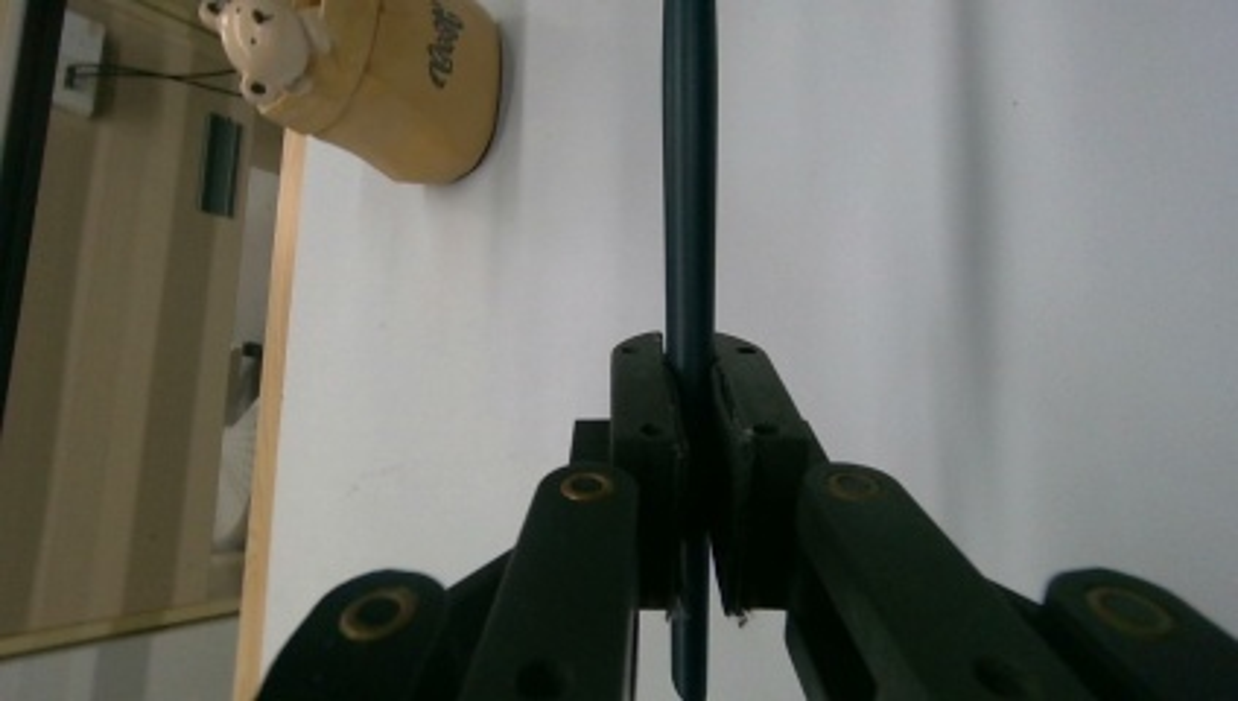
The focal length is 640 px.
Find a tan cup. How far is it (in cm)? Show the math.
Pixel: (407, 80)
Edges: (330, 39), (496, 120)
Span in pixels = √((496 − 330)² + (120 − 39)²) = 185 px
Physical span ≈ 6.8 cm
Depth = focal length × physical span ÷ span in pixels = 640 × 6.8 ÷ 185 = 23.5 cm
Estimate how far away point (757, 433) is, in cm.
7.4
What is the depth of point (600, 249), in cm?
22.4
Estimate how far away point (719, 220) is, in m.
0.192
